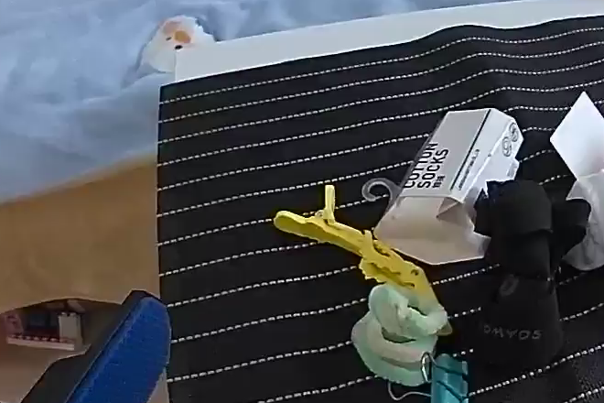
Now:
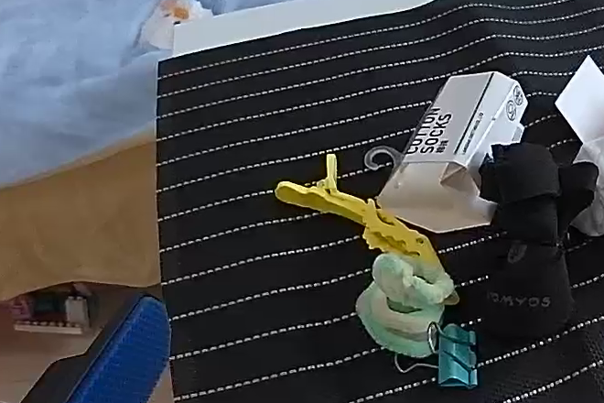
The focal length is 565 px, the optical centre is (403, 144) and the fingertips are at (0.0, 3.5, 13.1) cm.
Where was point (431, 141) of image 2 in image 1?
[428, 176]
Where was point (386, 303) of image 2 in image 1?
[381, 332]
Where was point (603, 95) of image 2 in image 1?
[597, 131]
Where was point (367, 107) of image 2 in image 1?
[365, 139]
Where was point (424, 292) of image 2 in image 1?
[418, 323]
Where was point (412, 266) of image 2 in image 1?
[407, 298]
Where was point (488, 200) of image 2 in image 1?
[482, 234]
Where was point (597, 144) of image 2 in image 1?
[589, 180]
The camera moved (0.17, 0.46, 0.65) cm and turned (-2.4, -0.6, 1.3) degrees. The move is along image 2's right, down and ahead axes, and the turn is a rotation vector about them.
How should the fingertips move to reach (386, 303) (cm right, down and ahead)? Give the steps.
Match in image 1: (381, 332)
Lens distortion: small
Without the rotation = (381, 332) rotated by (2.4, 0.6, -1.3) degrees = (391, 306)
Disparity in x = 391 − 386 = 5 px, too small to triangulate
Estimated depth ≈ 21.9 cm
Right of the camera = (x − centre x) × depth / focal length = (386 − 403) × 21.9 / 565 = -0.7 cm
Down from the camera = (y − centre y) × depth / focal length = (303 − 144) × 21.9 / 565 = 6.2 cm
Offset = (right, down, depth) − fingertips = (-0.7, 6.2, 21.9) − (0.0, 3.5, 13.1) = (-0.7, 2.7, 8.8) cm
Between the fingers? no
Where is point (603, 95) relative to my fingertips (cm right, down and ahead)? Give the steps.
Match in image 1: (597, 131)
Lens distortion: small
Without the rotation = (597, 131) rotated by (2.4, 0.6, -1.3) degrees = (603, 103)
Disparity in y = 103 − 95 = 8 px, too small to triangulate
Estimated depth ≈ 33.0 cm
Right of the camera ≈ 12.3 cm
Down from the camera ≈ -3.0 cm
Offset = (right, down, depth) − fingertips = (12.3, -3.0, 33.0) − (0.0, 3.5, 13.1) = (12.3, -6.5, 19.9) cm
Between the fingers? no
